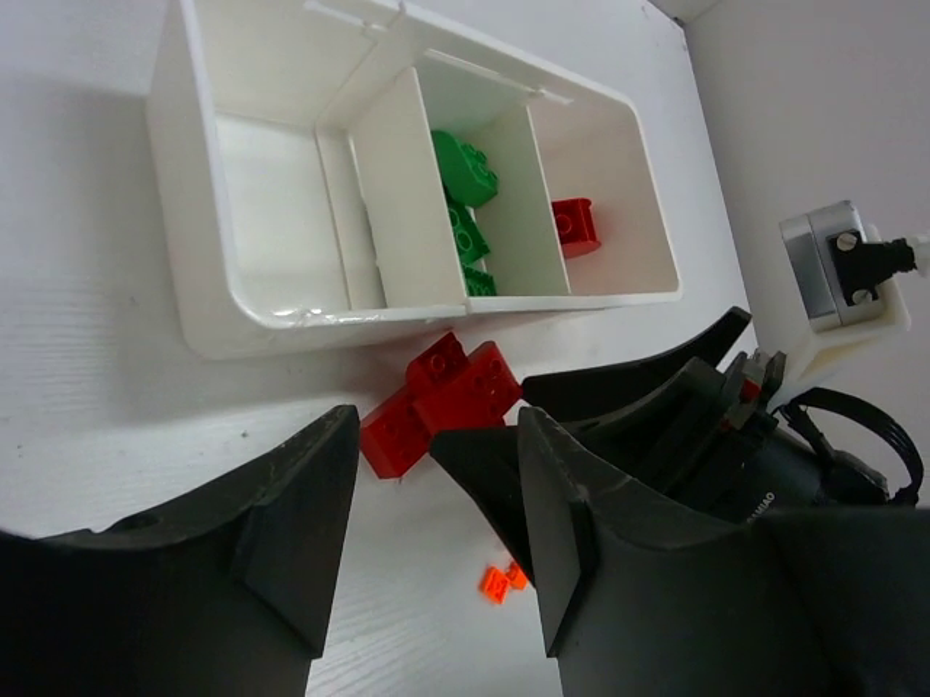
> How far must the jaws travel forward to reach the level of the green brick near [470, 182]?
21.1 centimeters in the pointing direction.
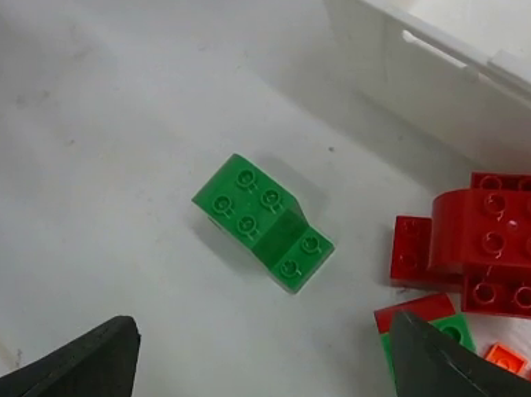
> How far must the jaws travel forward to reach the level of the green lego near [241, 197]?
9.9 centimeters in the pointing direction.
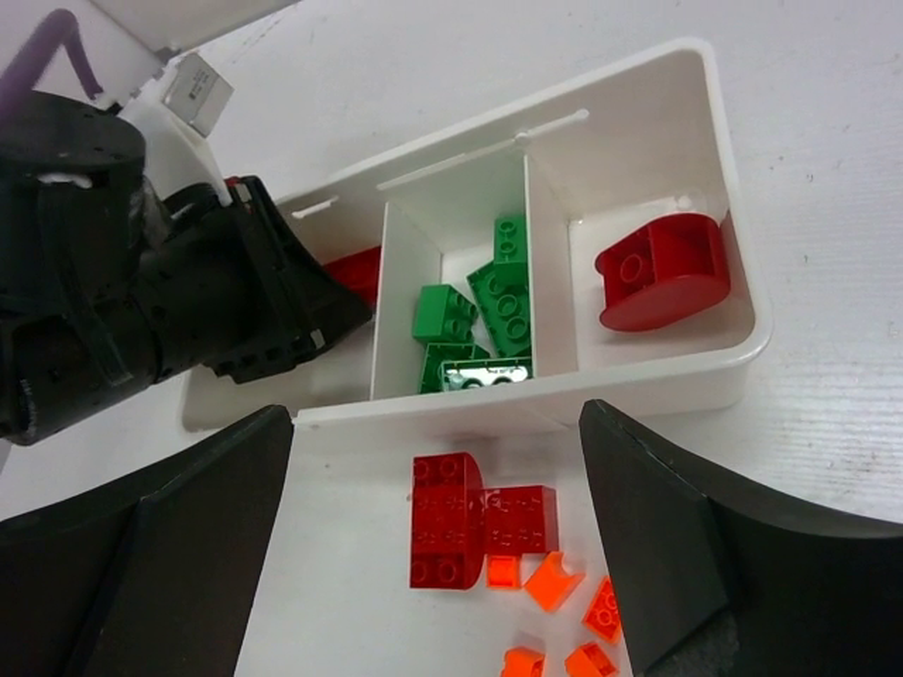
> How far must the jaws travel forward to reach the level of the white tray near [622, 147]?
15.9 centimeters in the pointing direction.
